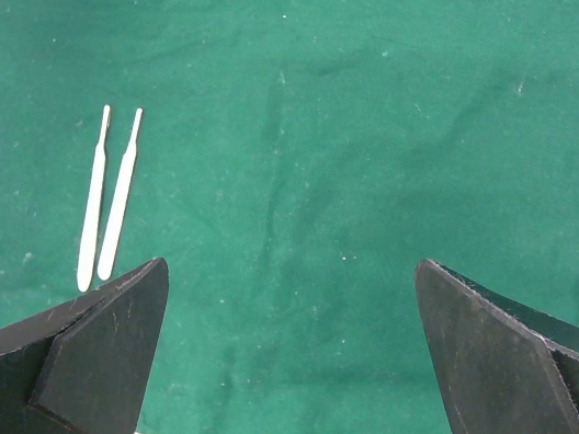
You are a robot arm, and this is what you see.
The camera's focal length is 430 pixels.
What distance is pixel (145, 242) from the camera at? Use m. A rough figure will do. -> 0.30 m.
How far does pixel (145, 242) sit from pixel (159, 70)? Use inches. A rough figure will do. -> 5 in.
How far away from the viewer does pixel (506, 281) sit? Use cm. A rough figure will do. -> 23 cm.
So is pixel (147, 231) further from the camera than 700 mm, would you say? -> No.
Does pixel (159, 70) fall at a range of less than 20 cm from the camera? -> No.
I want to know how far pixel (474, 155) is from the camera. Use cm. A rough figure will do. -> 22 cm.
